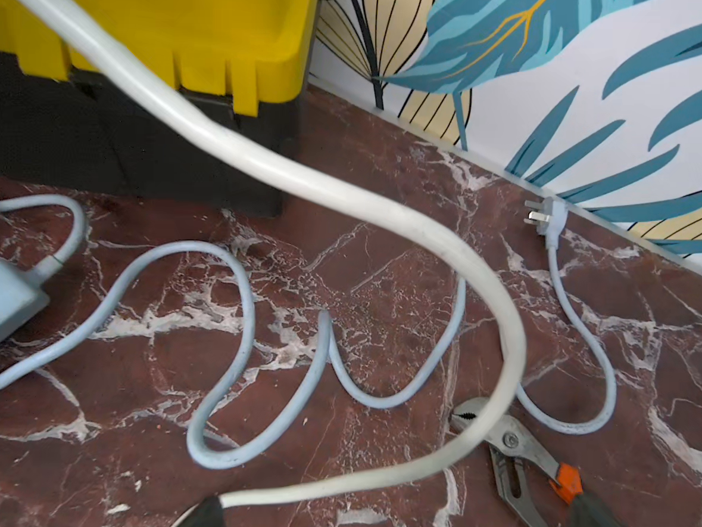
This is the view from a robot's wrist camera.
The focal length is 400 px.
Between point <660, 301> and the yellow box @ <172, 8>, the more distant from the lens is point <660, 301>.
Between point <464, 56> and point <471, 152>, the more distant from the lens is point <471, 152>.
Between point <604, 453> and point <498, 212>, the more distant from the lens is point <498, 212>.
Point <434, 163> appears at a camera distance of 17.0 inches.
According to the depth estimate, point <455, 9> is 15.1 inches from the camera.
